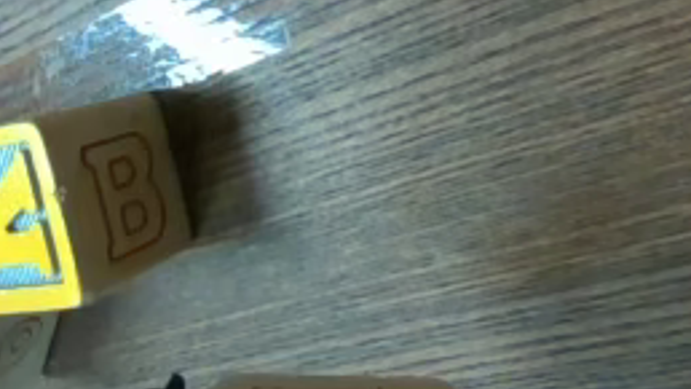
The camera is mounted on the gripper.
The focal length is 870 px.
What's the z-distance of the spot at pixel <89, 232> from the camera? About 135 millimetres.
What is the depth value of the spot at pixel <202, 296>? About 162 millimetres.
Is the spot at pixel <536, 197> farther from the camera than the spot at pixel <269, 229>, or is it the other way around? The spot at pixel <269, 229>.
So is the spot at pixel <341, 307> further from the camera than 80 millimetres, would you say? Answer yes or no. Yes.
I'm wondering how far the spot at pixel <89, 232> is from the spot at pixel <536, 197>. About 69 millimetres.
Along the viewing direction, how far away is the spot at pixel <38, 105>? About 168 millimetres.
